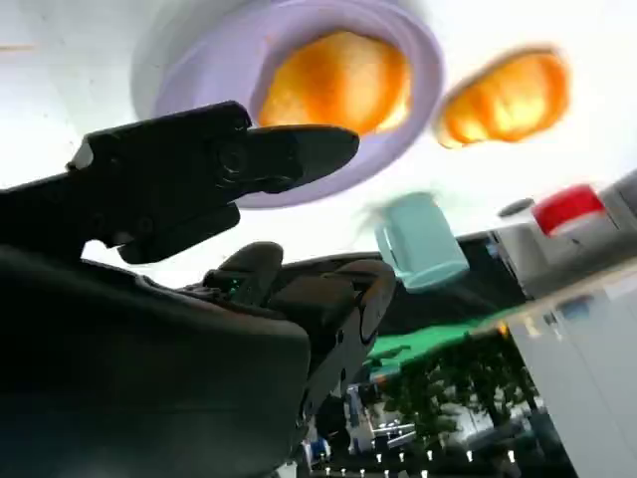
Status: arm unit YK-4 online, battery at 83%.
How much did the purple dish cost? Can't tell from the photo.
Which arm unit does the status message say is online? YK-4
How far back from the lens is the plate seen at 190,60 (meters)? Approximately 0.197 m.
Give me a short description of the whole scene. A black gripper reaches over a white surface, where a golden-brown bread-like item sits in a purple dish and another lies beside it. A teal mug and a red object are also nearby. The view is tilted, with a green area and a darker, cluttered background toward the bottom.
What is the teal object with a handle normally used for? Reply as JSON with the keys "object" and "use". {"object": "mug", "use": "holding drinks"}
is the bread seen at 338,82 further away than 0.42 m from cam no
